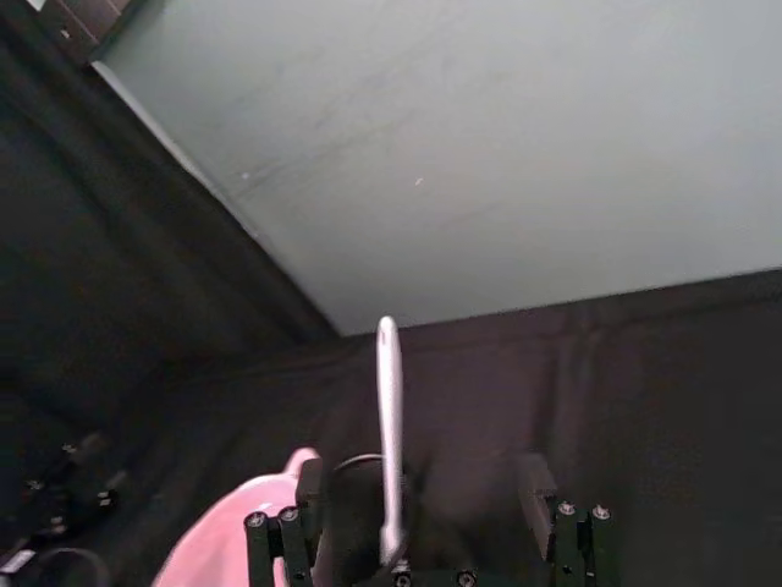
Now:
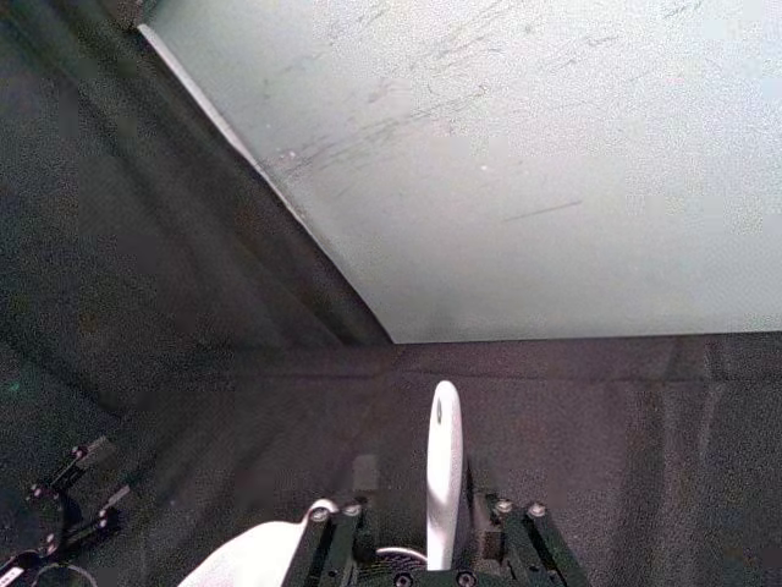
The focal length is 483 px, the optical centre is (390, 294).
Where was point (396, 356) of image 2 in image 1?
[349, 345]
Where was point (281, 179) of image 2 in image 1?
[236, 199]
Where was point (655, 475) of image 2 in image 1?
[552, 402]
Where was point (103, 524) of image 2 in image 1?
[106, 502]
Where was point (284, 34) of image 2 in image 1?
[233, 69]
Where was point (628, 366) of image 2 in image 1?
[534, 329]
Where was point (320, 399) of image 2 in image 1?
[288, 388]
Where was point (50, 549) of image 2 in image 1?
[58, 530]
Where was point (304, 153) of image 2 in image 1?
[257, 175]
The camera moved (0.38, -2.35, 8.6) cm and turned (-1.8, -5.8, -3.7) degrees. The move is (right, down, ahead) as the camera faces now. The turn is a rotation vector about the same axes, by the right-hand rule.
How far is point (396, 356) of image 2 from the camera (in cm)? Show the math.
Match in image 1: (349, 345)
Lens distortion: small
With the camera's turn undone = (349, 345) rotated by (1.8, 5.8, 3.7) degrees = (395, 328)
Disparity in y = 328 - 356 = -28 px
Pixels from centre = 328 - 294 = 34 px
Depth = (focal length * move down - pixels from centre * move ahead) / disparity = (483 * (-2.35) - 34 * 8.6) / (-28) = (-1135.05 - 292.4) / (-28) = -1427.45 / (-28) = 51.0 cm
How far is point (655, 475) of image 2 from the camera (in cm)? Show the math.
Match in image 1: (552, 402)
Lens distortion: small
With the camera's turn undone = (552, 402) rotated by (1.8, 5.8, 3.7) degrees = (600, 402)
Disparity in y = 402 - 475 = -73 px
Pixels from centre = 402 - 294 = 108 px
Depth = (focal length * move down - pixels from centre * move ahead) / disparity = (483 * (-2.35) - 108 * 8.6) / (-73) = (-1135.05 - 928.8) / (-73) = -2063.85 / (-73) = 28.3 cm
